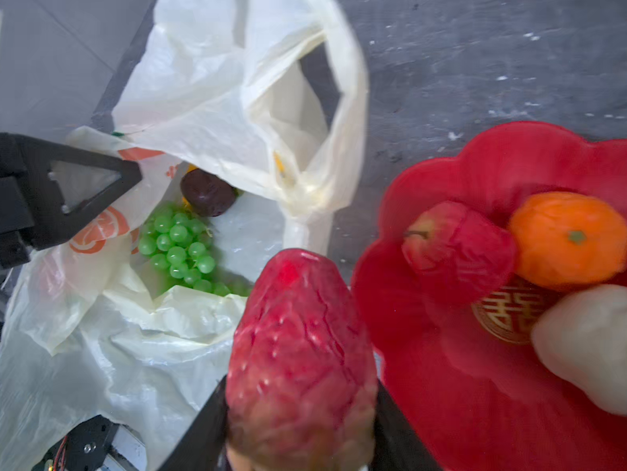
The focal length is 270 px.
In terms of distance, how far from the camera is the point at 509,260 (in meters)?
0.191

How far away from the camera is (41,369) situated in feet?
0.727

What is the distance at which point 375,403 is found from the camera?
3.03 inches

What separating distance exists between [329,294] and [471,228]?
14.5 centimetres

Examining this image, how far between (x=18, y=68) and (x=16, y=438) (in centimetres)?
53.5

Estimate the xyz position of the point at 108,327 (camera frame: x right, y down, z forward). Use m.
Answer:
(-0.196, 0.082, 0.248)

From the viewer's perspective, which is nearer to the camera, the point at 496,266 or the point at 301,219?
the point at 301,219

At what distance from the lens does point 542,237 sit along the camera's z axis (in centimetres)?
19.3

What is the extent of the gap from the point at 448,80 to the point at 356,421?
13.35 inches

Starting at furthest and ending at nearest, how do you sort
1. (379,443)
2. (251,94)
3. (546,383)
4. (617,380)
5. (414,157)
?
(414,157)
(546,383)
(617,380)
(251,94)
(379,443)

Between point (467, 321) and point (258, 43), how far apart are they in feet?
0.817

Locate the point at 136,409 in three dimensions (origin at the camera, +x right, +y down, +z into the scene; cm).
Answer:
(-16.6, 15.2, 24.3)

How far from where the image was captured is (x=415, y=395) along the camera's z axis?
0.205 m

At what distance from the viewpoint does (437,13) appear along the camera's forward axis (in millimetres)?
329

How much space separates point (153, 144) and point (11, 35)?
489 mm

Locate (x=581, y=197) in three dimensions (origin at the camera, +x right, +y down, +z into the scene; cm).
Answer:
(18.6, -2.5, 19.3)

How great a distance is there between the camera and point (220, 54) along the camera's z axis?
0.166 m

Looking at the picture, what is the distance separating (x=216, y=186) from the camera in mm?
305

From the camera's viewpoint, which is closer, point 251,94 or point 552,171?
point 251,94

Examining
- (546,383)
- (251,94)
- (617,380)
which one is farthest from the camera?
(546,383)

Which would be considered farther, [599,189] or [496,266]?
[599,189]

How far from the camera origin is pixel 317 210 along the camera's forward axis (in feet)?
0.494

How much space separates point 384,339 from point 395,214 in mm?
98
